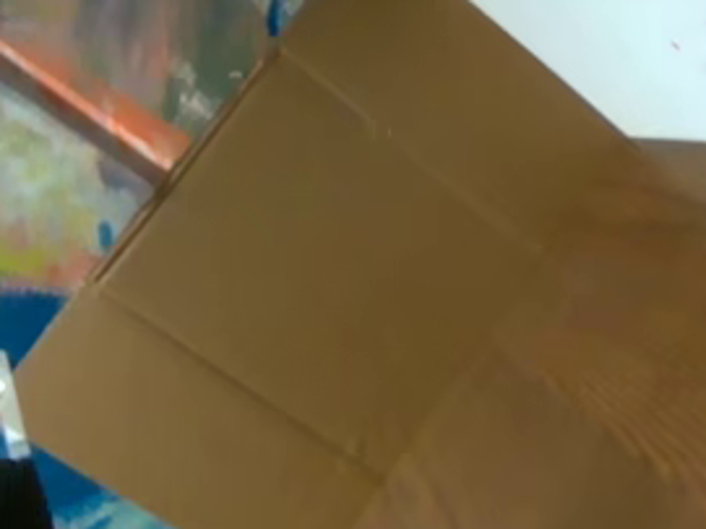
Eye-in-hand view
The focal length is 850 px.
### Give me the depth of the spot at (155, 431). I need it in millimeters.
Roughly 1188 millimeters from the viewpoint.

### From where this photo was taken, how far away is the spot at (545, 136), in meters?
Maybe 1.160 meters.

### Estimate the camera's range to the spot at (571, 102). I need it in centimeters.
Maybe 115.4 centimeters.

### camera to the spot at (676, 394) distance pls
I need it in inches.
About 30.6 inches.

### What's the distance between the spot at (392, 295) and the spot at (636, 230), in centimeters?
Somewhere around 34.8 centimeters.

